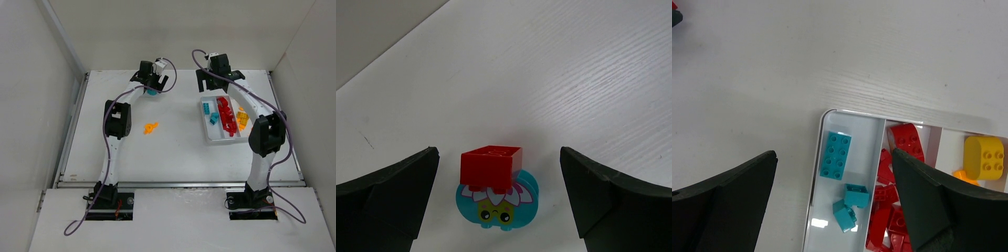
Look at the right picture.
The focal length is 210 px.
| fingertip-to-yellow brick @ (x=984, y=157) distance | 0.236 metres |
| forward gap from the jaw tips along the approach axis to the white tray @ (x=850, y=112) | 0.115 metres |
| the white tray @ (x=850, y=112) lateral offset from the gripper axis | Right: 0.019 metres |
